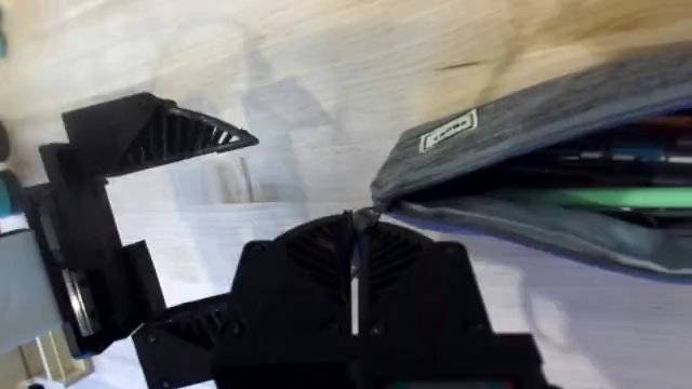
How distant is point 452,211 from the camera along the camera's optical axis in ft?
0.657

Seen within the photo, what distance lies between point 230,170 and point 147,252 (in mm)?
132

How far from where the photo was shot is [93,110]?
0.226 meters

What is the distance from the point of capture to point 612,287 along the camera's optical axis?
0.253 m

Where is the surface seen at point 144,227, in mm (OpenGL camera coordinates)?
(-248, -47, -476)

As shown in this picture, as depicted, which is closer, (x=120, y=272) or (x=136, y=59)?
(x=120, y=272)

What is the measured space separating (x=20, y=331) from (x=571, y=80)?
0.325m

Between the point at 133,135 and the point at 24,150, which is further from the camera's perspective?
the point at 24,150

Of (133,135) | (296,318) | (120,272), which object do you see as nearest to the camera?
(296,318)

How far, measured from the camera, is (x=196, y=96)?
39.4 centimetres

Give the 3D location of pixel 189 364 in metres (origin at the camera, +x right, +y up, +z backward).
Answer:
(-0.097, -0.106, -0.238)

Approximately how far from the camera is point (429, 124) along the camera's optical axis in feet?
0.908

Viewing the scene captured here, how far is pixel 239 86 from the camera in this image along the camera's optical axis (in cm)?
36.5

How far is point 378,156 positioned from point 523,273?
136 millimetres

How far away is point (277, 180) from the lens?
0.366m

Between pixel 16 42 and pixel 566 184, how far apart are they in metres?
0.672

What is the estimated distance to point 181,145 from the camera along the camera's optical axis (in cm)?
23.9

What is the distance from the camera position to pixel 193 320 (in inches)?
9.75

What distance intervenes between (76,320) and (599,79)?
1.040 ft

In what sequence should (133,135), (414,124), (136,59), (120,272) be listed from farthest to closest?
(136,59), (414,124), (120,272), (133,135)

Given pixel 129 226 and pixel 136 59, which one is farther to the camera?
pixel 129 226

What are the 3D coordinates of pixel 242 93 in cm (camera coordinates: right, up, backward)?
(-10.0, 8.8, -36.5)
